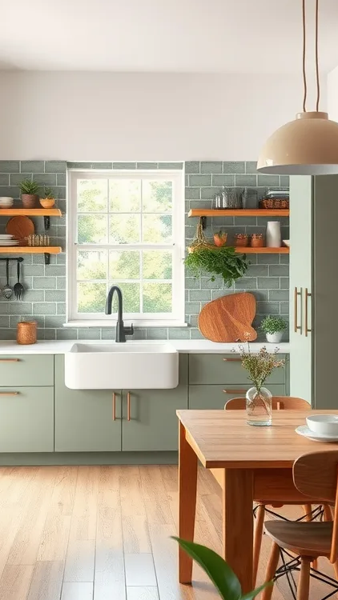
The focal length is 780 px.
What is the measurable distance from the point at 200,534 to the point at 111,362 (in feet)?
5.15

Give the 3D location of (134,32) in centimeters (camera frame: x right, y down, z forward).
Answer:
(-21, -167, 483)

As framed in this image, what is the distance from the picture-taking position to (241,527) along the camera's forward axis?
2560 mm

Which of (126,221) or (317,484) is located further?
(126,221)

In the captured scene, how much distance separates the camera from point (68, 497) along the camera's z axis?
15.8 ft

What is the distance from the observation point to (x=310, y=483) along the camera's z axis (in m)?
2.50

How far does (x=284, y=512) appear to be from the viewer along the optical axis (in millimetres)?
4529

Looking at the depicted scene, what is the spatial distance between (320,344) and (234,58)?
218 centimetres

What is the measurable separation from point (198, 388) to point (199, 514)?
1.21m

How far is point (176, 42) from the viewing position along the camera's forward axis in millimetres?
5069

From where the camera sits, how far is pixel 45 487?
16.5ft

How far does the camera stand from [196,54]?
17.6ft

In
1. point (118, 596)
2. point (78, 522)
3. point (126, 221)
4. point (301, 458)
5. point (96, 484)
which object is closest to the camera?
point (301, 458)

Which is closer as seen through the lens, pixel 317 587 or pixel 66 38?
pixel 317 587

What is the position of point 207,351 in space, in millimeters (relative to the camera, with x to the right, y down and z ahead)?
(267, 362, 5495)

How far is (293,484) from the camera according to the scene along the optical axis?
107 inches

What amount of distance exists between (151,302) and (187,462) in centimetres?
279

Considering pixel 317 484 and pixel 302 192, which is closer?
pixel 317 484

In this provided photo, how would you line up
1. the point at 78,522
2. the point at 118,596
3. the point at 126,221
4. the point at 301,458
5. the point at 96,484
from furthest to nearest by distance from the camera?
1. the point at 126,221
2. the point at 96,484
3. the point at 78,522
4. the point at 118,596
5. the point at 301,458

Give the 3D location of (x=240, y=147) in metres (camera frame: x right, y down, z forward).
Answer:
(0.55, -1.17, 5.97)

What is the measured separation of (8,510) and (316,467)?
2.58m

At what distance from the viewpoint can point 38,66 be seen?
567 centimetres

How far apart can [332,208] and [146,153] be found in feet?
5.97
